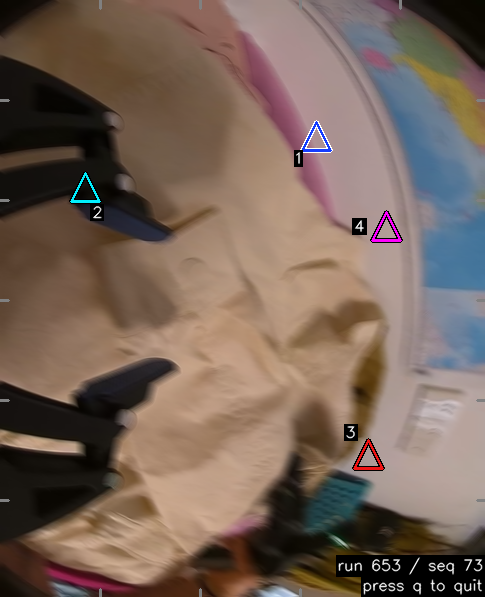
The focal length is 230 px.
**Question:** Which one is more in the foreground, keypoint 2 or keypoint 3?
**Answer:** keypoint 2

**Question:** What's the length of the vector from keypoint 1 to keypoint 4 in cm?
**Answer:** 13.2

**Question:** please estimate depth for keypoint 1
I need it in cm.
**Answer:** 20.3

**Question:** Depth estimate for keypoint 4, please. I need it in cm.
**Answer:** 20.6

